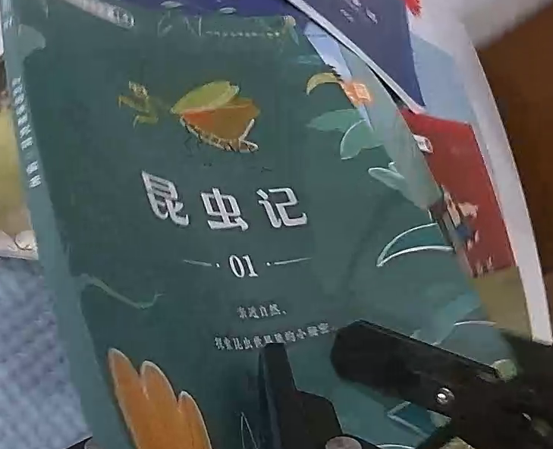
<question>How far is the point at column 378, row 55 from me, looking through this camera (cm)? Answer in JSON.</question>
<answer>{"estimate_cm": 33.6}</answer>
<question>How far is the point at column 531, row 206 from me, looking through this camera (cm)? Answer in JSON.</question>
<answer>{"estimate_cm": 54.2}</answer>
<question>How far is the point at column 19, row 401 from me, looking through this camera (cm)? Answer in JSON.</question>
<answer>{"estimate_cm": 13.2}</answer>
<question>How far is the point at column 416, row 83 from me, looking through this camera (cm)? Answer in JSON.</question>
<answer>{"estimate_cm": 36.1}</answer>
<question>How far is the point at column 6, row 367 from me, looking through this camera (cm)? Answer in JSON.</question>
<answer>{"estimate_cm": 13.2}</answer>
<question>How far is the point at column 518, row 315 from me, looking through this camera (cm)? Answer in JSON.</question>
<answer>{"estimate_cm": 33.7}</answer>
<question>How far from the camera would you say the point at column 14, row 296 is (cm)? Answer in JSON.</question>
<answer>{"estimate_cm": 14.2}</answer>
